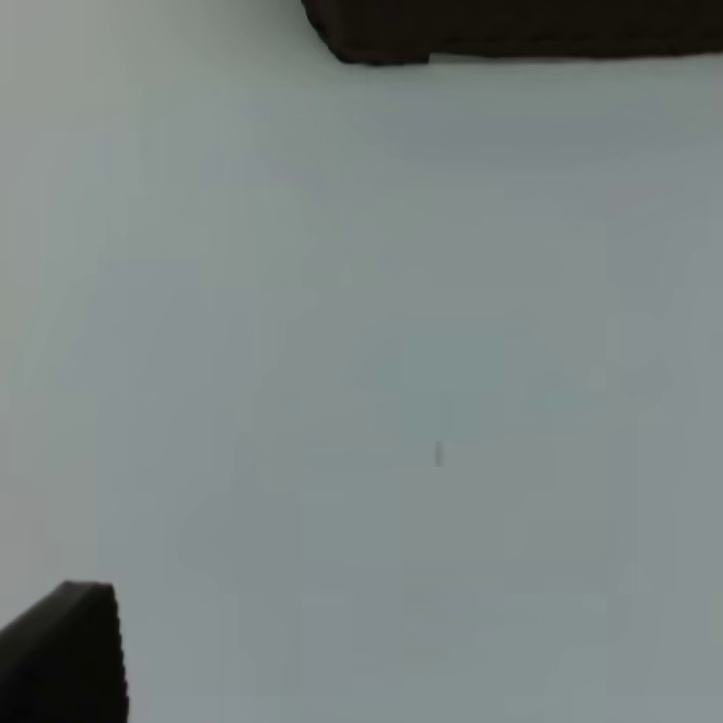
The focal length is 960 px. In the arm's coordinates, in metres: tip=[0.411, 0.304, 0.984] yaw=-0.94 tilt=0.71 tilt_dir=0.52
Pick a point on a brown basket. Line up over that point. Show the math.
Brown basket: at (562, 19)
Where the gripper would land: (349, 652)
Gap right in the picture ≈ 0.092 m
Gap up in the picture ≈ 0.277 m
Picture right, in the arm's axes = (cos(yaw), sin(yaw)) = (cos(-0.94), sin(-0.94)) = (0.590, -0.808)
Picture up, in the arm's axes = (-sin(yaw), cos(yaw)) = (0.808, 0.590)
Move = gap right × picture right + gap up × picture up = 0.092 × (0.590, -0.808) + 0.277 × (0.808, 0.590) = (0.278, 0.089) m
Target = tip + move = (0.411, 0.304) + (0.278, 0.089) = (0.689, 0.393) m
Length of the move = √(0.278² + 0.089²) = 0.292 m
Lined up before moving (within 0.02 m)? 0.292 ≥ 0.02, so no
